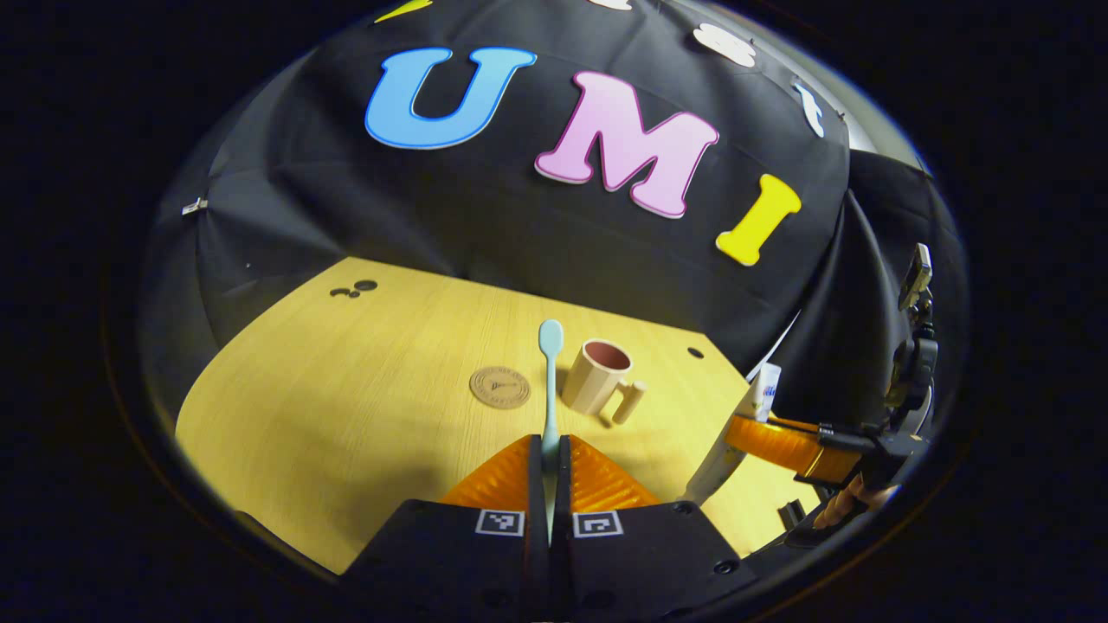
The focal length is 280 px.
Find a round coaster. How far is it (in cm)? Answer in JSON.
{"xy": [499, 387], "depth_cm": 39.1}
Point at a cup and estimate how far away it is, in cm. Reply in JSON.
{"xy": [596, 374], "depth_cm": 34.7}
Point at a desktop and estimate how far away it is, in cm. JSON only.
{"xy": [346, 389], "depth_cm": 28.2}
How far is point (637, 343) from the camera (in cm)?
63.7
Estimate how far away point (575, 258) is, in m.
0.636
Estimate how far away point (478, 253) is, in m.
0.616
